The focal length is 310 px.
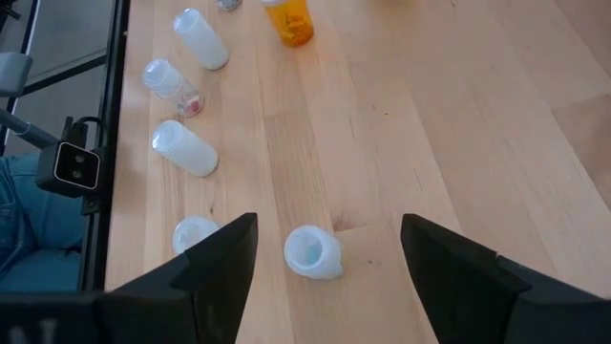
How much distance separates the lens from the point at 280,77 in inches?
13.00

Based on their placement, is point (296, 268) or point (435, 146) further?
point (435, 146)

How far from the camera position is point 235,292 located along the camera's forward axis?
0.263 ft

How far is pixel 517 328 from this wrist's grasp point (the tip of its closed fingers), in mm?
60

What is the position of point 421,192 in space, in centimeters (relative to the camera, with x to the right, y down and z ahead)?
(9.4, 1.6, 24.8)

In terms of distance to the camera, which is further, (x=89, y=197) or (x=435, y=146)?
(x=89, y=197)

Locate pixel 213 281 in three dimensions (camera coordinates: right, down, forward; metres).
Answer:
(-0.019, 0.023, 0.065)

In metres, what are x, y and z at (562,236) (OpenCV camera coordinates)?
(0.178, 0.044, 0.212)

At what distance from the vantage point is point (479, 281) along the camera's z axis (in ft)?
0.222

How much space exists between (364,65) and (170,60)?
24.8 cm

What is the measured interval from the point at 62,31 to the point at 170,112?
247.5cm

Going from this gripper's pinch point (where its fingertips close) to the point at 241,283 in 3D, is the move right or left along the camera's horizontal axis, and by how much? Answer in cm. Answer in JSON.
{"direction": "left", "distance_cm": 2.8}

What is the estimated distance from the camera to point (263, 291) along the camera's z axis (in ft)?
0.840

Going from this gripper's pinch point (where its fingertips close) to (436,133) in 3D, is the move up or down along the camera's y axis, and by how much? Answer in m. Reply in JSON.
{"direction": "up", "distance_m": 0.051}

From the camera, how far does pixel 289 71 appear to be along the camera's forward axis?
12.98 inches

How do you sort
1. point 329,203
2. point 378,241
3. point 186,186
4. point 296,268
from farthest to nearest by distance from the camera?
point 186,186 → point 329,203 → point 378,241 → point 296,268

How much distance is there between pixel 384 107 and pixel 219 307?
0.821 feet

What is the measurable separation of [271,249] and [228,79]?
199mm

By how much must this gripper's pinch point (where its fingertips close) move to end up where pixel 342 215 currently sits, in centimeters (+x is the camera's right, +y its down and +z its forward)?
(2.1, 1.8, 15.1)

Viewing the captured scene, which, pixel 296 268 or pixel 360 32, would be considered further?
pixel 360 32

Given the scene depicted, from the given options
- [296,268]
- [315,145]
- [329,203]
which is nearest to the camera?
[296,268]

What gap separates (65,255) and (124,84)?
0.301 meters

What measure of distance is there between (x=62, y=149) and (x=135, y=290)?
0.335 meters

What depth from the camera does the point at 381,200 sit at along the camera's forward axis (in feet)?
0.837

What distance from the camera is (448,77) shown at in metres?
0.276

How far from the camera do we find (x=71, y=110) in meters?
1.768

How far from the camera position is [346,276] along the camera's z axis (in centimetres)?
24.3
